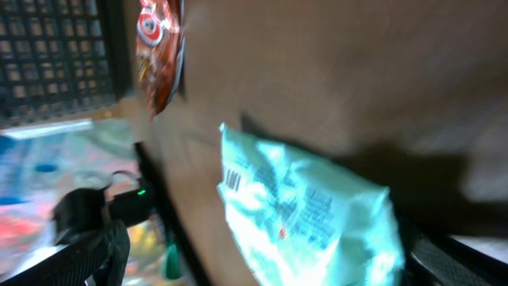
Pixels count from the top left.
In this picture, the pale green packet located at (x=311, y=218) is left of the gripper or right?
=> right
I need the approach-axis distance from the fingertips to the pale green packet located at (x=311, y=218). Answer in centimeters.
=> I'd say 0.6 centimeters.
